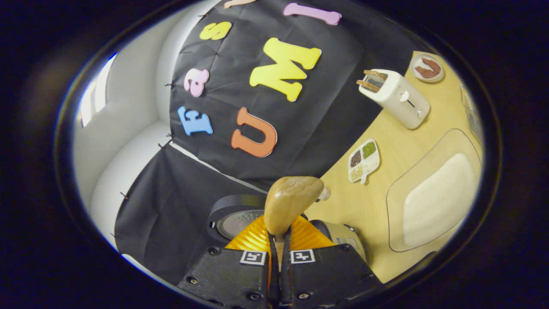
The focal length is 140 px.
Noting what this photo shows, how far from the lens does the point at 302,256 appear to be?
0.059 m

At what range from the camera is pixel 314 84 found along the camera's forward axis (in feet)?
1.800

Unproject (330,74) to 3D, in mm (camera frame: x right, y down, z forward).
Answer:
(250, -435, 486)

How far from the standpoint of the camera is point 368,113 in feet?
1.721

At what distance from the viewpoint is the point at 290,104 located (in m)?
0.648

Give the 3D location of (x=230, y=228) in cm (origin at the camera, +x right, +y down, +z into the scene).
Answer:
(-10.6, 18.7, 26.6)

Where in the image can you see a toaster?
[397, 98]

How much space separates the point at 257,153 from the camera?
883 mm

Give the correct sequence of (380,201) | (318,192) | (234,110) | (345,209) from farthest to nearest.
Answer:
(234,110) > (345,209) > (380,201) > (318,192)

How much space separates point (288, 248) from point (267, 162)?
82.4 centimetres

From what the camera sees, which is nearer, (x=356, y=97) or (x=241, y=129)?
(x=356, y=97)

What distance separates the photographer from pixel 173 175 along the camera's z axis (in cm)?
90.5

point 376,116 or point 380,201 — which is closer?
point 380,201

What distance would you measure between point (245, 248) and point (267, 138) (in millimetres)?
754

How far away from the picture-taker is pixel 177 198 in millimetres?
984

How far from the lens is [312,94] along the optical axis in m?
0.579

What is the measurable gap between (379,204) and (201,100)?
44.70 inches

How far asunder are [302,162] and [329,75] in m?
0.572
